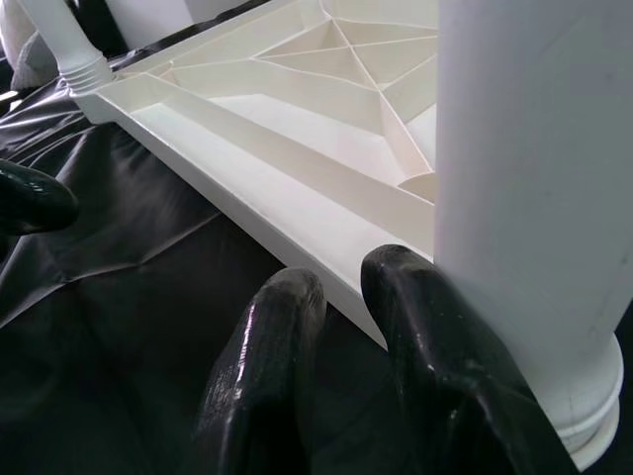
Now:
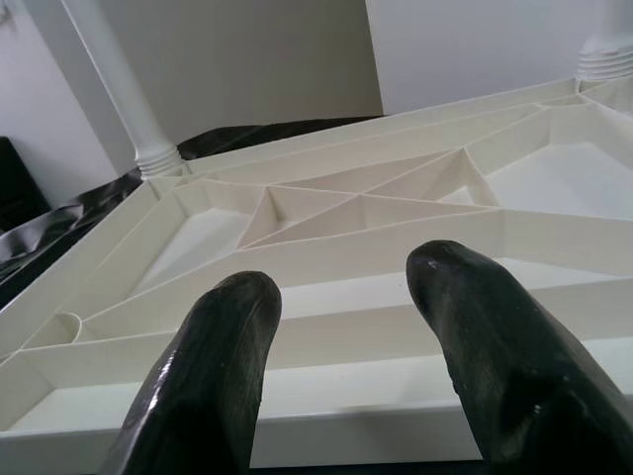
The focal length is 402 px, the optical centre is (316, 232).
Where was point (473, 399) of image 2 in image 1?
on the gripper
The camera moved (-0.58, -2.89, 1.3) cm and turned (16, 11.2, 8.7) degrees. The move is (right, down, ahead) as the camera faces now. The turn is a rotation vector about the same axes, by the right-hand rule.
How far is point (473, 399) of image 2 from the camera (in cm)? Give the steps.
Match in image 1: it moves with the camera, so can't triangulate
Depth ~ 7.1 cm
